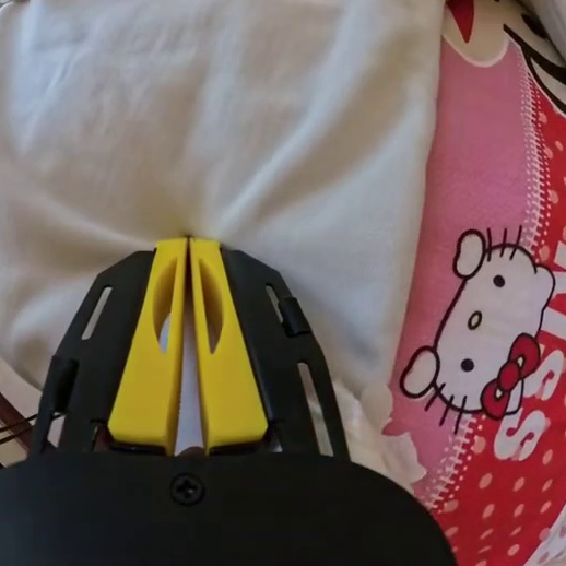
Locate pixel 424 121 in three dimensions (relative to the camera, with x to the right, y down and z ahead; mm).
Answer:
(64, -64, 116)

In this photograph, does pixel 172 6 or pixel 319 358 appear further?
pixel 172 6

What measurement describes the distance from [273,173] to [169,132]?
5.4cm

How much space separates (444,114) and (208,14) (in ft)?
0.45

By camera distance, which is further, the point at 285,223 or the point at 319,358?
the point at 285,223

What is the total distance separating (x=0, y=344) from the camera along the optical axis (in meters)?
0.12

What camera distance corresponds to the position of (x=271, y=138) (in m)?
0.12

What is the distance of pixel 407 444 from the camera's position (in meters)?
0.11

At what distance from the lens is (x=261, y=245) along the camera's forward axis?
11.6cm

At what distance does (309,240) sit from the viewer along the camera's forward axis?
0.374 ft

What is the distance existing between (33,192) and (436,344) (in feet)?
0.67

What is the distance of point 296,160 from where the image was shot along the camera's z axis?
117mm

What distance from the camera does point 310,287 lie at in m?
0.11

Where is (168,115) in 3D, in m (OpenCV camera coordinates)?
(-0.050, -0.079, 0.123)

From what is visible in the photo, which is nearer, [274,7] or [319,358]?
[319,358]

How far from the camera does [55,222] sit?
0.391ft

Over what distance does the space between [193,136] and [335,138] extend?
2.45 inches

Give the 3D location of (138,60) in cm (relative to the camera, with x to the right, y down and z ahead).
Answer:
(-7.1, -12.1, 12.4)

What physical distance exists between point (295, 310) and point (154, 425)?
50 millimetres

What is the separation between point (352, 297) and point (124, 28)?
19.3cm

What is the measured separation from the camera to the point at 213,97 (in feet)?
0.40
